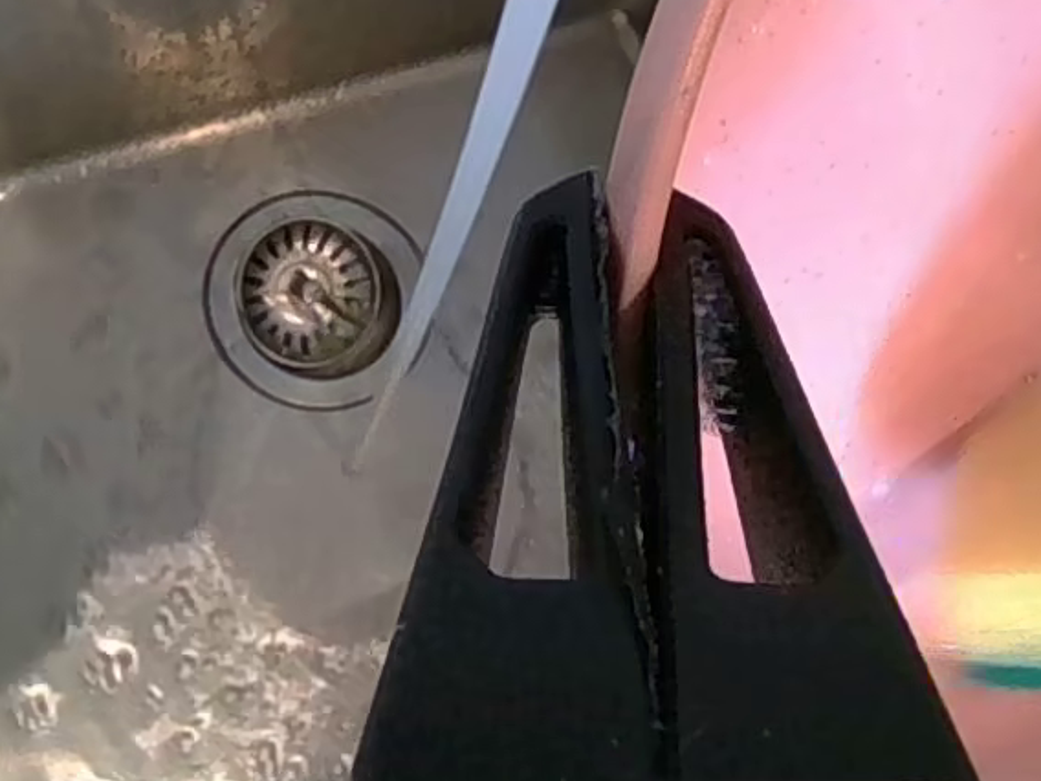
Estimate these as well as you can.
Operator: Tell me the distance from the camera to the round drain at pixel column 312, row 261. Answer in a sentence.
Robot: The range from the camera to the round drain at pixel column 312, row 261 is 634 millimeters.
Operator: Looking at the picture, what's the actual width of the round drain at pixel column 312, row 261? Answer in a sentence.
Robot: To grasp the round drain at pixel column 312, row 261, the gripper must open about 102 millimeters.
